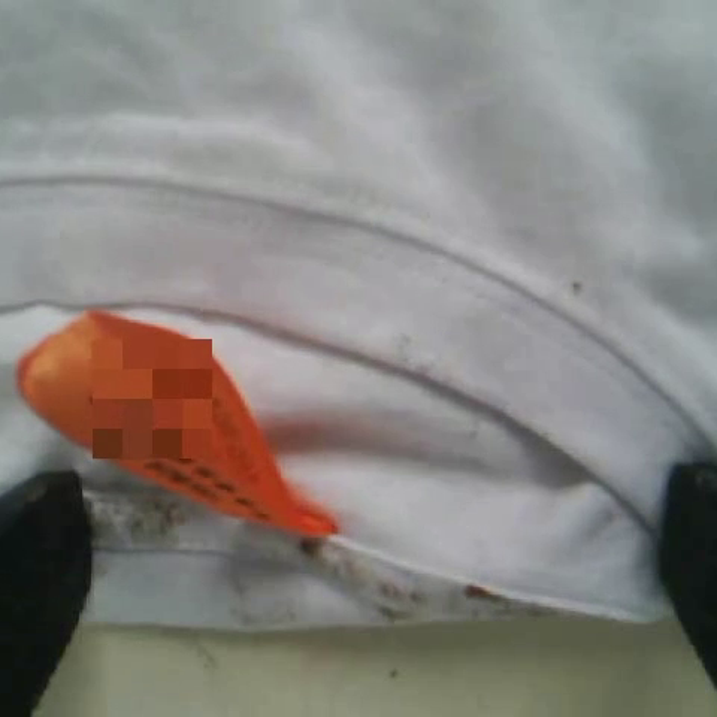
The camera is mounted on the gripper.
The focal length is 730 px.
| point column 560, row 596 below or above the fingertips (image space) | Below. |
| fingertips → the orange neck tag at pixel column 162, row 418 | 4.0cm. |
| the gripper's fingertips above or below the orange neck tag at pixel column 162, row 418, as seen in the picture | Below. |
